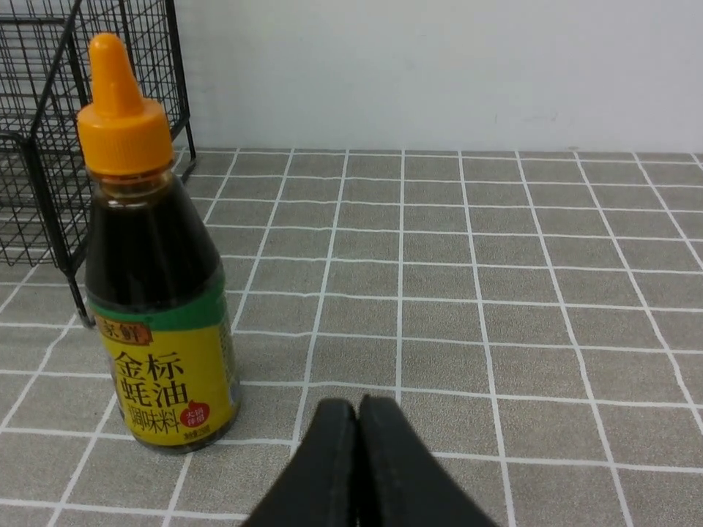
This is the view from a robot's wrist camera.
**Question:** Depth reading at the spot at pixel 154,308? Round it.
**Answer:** 10 inches

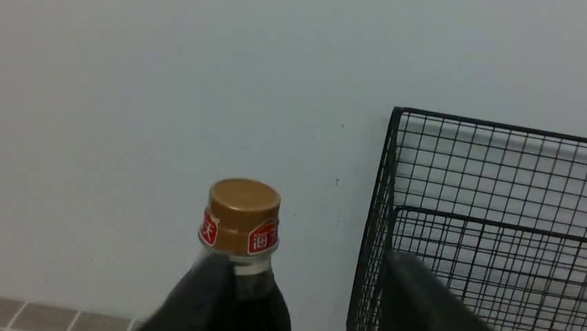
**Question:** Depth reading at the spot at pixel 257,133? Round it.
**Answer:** 19 inches

